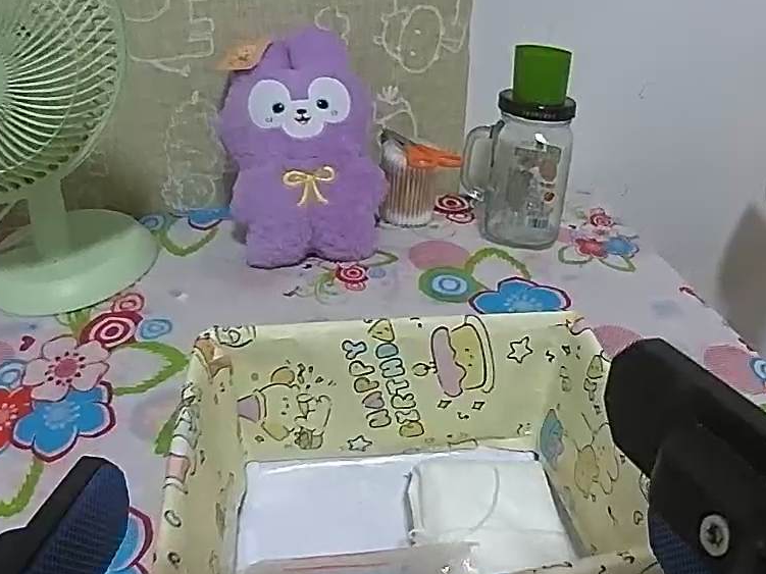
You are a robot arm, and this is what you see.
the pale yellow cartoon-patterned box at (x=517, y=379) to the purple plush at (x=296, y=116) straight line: 31.7 cm
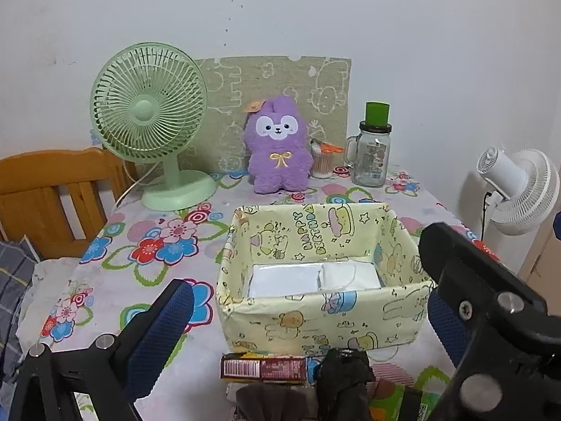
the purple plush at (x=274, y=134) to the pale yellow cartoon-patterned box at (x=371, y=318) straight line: 44.1 cm
